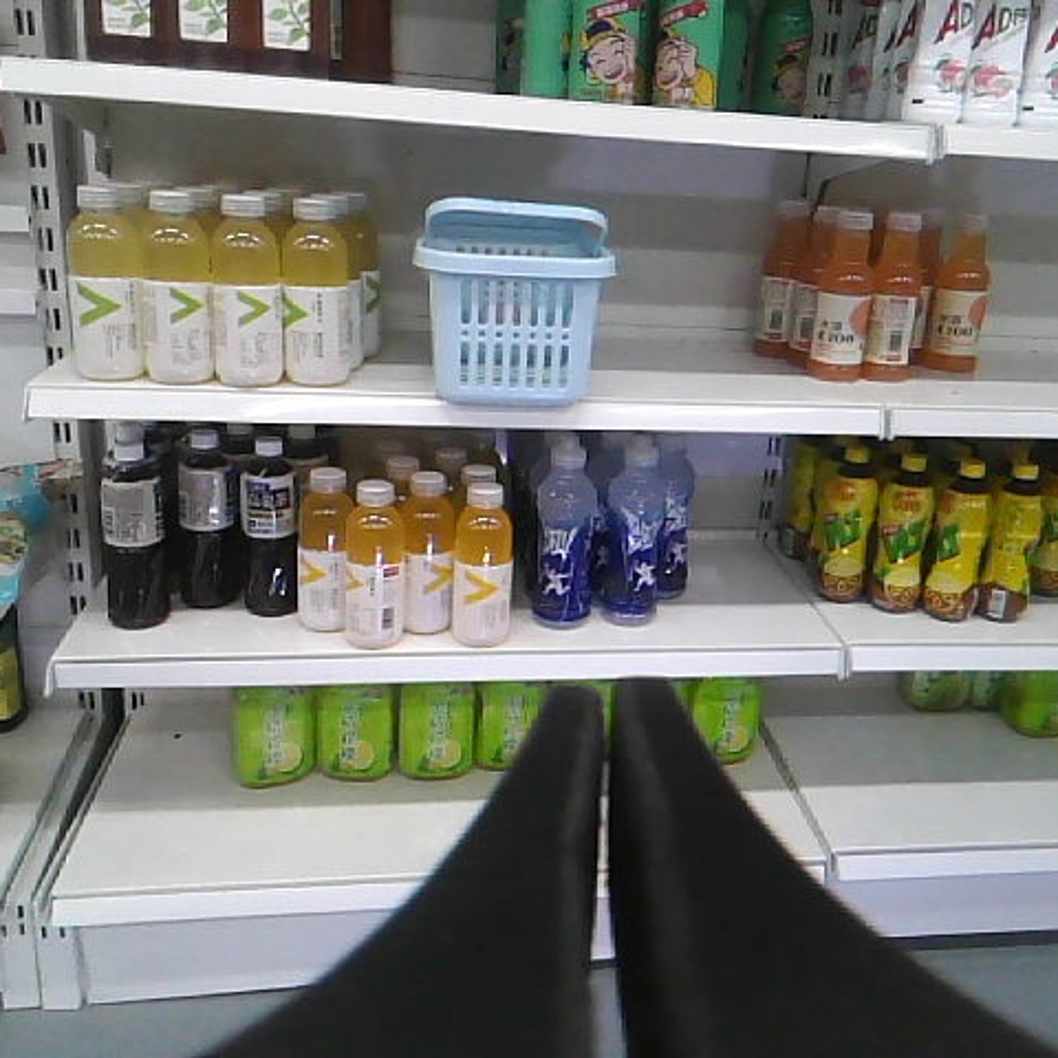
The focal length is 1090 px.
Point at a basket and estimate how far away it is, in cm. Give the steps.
Location: (508, 307)
Endpoints: (428, 303), (598, 303)
Apparent span = 598 - 428 = 170 px
Physical span: about 16.6 cm
Depth = focal length * physical span / apparent span = 1090 * 16.6 / 170 = 106.4 cm
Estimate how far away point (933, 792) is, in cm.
146.8
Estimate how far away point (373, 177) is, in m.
1.387
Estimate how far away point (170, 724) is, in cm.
148.5
